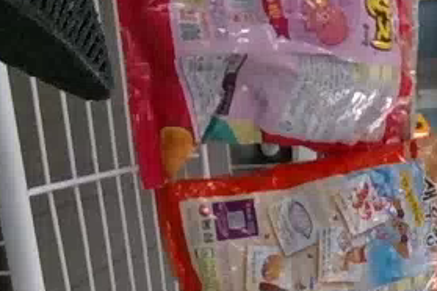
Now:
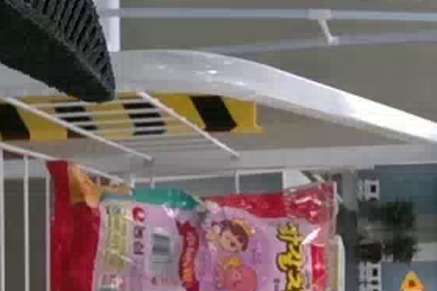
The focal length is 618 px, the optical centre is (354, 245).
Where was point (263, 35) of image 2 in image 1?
out of view
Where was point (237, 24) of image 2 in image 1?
out of view
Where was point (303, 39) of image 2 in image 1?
out of view
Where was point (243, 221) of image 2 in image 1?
out of view
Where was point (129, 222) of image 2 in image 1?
out of view
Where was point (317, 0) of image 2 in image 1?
out of view
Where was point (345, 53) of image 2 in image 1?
out of view
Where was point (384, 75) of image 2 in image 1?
out of view
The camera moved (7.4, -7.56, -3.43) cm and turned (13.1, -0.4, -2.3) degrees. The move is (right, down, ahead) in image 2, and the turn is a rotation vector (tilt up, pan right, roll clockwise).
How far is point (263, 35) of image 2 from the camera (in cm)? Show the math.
In image 1: out of view, so can't triangulate
Depth by eye ≈ 156.0 cm
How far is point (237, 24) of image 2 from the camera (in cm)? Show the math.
In image 1: out of view, so can't triangulate
Depth by eye ≈ 156.9 cm
